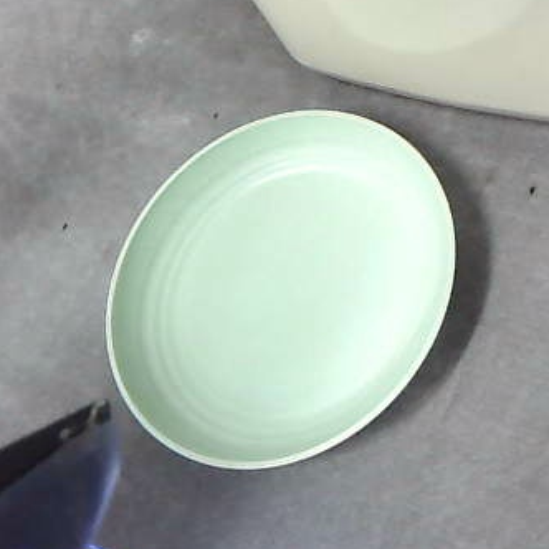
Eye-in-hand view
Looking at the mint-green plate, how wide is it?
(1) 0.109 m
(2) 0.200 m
2
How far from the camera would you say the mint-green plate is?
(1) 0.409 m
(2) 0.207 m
1
